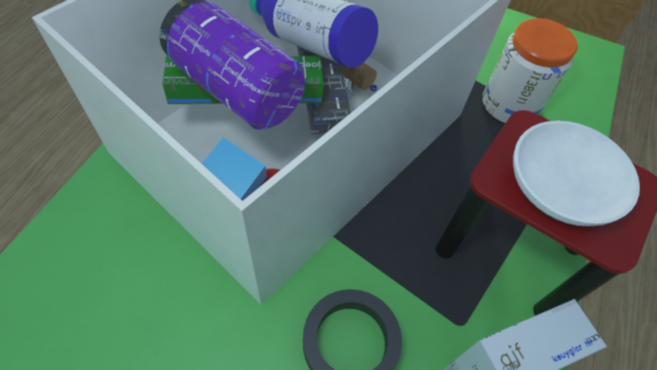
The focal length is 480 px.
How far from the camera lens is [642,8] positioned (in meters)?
2.214

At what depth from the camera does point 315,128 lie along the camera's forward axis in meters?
0.623

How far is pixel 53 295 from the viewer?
1.767ft

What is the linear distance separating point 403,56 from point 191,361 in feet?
1.641

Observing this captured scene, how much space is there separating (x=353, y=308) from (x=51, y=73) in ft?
5.745

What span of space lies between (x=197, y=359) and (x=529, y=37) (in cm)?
55.8

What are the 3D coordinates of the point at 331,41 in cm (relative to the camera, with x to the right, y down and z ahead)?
(0.3, -15.8, 52.6)

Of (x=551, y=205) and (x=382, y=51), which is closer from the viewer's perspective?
(x=551, y=205)

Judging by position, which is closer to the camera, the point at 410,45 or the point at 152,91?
the point at 152,91

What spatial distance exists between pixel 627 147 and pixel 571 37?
4.562ft

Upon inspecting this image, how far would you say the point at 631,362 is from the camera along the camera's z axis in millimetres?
1350

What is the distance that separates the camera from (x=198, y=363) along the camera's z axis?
508 mm

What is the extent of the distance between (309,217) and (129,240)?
243mm

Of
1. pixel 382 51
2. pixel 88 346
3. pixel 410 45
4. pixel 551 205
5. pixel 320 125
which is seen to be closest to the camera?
pixel 551 205

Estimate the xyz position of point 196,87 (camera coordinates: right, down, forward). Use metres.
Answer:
(-0.153, -0.113, 0.555)

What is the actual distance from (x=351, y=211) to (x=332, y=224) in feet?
0.130

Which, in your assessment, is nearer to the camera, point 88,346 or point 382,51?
point 88,346

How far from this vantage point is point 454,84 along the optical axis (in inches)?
23.12

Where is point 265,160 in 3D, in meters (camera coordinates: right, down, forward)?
(-0.085, -0.033, 0.647)

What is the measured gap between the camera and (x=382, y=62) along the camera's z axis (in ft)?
2.471

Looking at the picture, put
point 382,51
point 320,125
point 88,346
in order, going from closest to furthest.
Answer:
point 88,346, point 320,125, point 382,51

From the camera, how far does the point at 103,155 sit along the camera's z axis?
64.2 centimetres

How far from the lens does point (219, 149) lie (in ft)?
1.650
